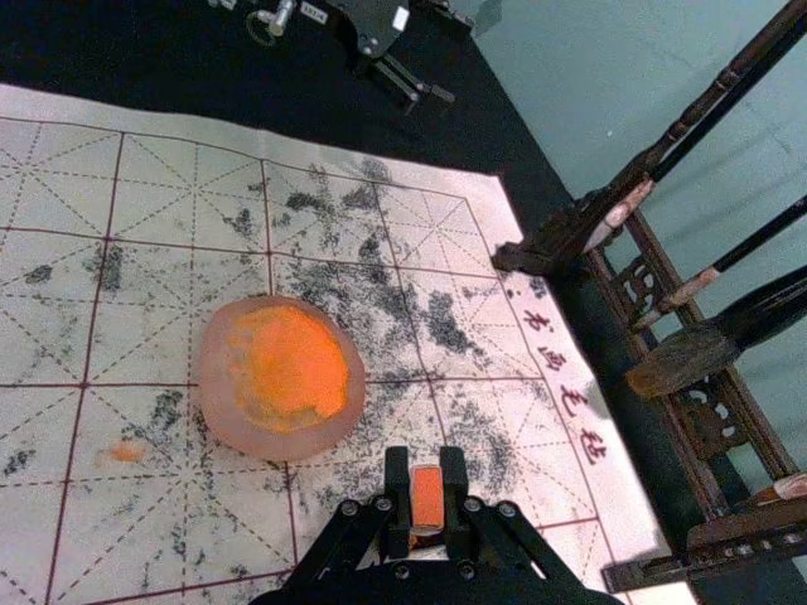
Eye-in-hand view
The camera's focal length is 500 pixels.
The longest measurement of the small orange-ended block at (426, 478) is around 0.8in.
